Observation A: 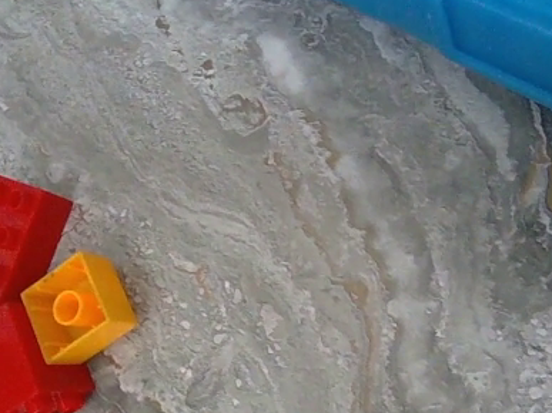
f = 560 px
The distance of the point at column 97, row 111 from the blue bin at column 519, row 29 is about 18.4 cm.
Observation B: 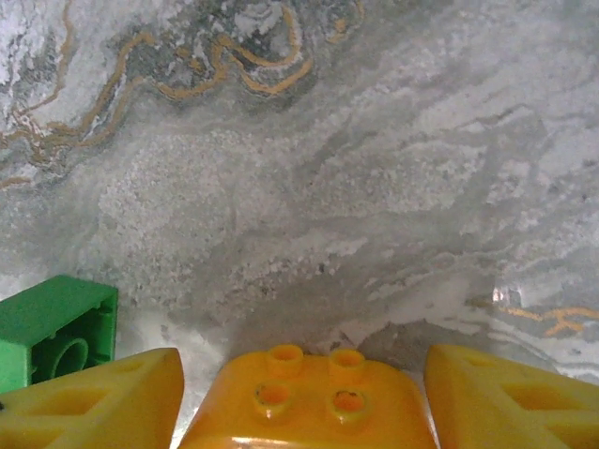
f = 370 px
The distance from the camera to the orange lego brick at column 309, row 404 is 8.0 cm.
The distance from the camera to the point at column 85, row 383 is 7.2 cm.
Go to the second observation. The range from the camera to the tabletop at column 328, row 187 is 9.2 cm.
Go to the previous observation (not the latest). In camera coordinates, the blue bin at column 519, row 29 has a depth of 14.4 cm.
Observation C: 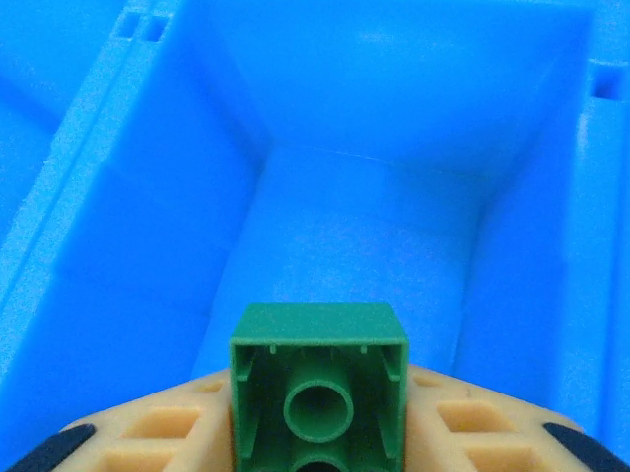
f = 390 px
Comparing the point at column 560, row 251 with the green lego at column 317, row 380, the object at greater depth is the point at column 560, row 251.
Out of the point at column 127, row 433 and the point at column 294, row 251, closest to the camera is the point at column 127, row 433.
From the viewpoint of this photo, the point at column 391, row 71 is 15.2 cm away.
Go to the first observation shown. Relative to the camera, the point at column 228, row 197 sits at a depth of 22.3 cm.
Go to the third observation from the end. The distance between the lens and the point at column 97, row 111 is 25.9 cm.
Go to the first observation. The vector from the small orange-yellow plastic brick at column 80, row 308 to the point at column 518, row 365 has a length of 15.5 cm.
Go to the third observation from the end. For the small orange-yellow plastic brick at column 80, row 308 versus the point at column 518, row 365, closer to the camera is the point at column 518, row 365.
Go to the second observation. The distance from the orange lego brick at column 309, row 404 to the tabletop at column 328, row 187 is 5.0 cm.
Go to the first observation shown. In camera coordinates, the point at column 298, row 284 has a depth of 20.3 cm.
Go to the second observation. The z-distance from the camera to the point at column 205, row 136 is 9.3 cm.
